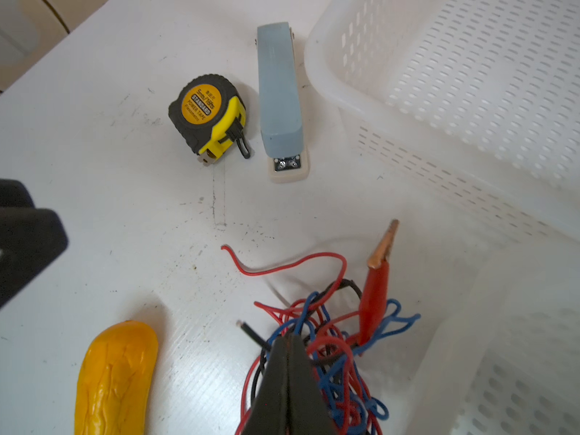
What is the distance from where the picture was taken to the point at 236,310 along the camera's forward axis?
0.217 m

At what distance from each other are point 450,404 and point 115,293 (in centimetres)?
26.2

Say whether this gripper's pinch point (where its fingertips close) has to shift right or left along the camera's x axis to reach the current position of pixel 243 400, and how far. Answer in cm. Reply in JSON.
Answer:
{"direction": "left", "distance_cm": 3.5}

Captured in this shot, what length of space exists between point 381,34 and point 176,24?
265mm

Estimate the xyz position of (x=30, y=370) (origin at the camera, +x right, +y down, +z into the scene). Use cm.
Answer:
(-23.1, 12.7, 21.9)

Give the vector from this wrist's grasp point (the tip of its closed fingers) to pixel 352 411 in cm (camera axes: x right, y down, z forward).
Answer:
(4.0, 6.1, 5.4)

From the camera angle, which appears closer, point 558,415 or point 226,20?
point 558,415

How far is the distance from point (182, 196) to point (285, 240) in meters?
0.115

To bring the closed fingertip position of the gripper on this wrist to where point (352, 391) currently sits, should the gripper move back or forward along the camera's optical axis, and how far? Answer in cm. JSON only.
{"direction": "forward", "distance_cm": 6.7}

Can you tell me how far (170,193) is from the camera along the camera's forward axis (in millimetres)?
250

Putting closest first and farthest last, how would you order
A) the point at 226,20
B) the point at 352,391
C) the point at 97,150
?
the point at 352,391 < the point at 97,150 < the point at 226,20

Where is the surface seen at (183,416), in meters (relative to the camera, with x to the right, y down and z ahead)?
(-0.086, 0.151, 0.201)

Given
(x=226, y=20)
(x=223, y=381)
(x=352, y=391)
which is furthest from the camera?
(x=226, y=20)

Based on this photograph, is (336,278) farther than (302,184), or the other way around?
(302,184)

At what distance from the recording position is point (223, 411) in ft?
0.654

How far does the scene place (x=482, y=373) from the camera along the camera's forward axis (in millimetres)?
185

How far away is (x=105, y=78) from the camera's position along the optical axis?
0.297m

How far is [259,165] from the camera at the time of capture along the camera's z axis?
249 millimetres

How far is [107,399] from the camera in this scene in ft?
0.558

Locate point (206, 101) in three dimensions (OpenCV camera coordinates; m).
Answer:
(-0.081, -0.105, 0.232)

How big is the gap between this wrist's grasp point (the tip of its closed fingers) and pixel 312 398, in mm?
31

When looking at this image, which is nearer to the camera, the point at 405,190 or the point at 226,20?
the point at 405,190

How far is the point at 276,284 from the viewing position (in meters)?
0.219

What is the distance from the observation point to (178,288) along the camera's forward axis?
0.741 ft

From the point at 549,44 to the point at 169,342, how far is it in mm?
462

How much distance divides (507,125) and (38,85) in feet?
1.757

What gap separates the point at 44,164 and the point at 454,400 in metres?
0.404
